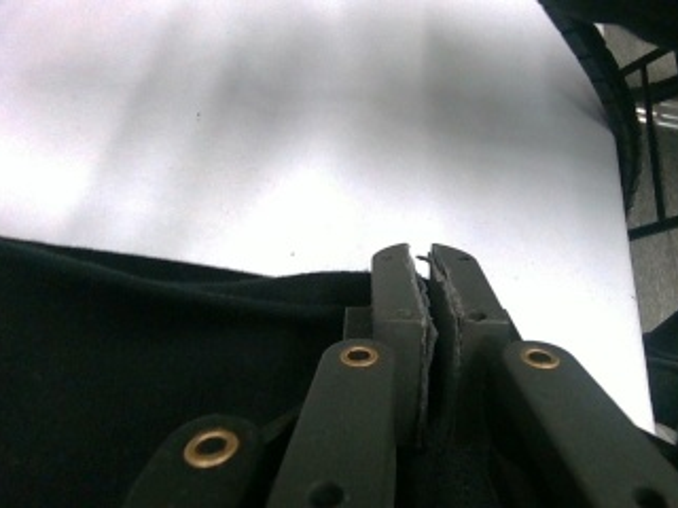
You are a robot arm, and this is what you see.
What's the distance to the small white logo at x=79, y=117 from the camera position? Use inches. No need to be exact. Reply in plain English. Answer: I can't spot any small white logo.
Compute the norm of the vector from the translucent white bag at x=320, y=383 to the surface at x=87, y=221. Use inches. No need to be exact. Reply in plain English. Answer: There isn't a translucent white bag in this view.
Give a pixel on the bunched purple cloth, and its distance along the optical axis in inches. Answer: There isn't a bunched purple cloth in this view.
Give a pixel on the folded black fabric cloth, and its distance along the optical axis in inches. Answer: x=111, y=360, 5 inches
